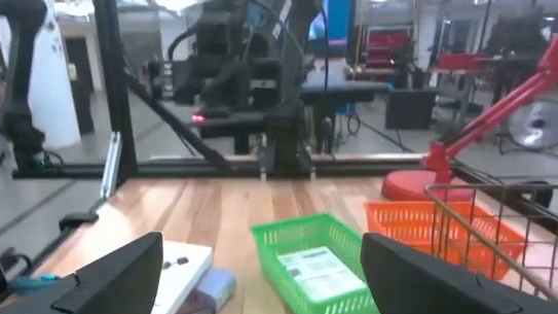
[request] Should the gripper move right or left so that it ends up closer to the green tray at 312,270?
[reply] right
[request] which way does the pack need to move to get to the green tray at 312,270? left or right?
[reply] right
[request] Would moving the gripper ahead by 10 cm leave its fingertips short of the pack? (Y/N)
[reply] Y
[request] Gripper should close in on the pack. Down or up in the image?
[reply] down
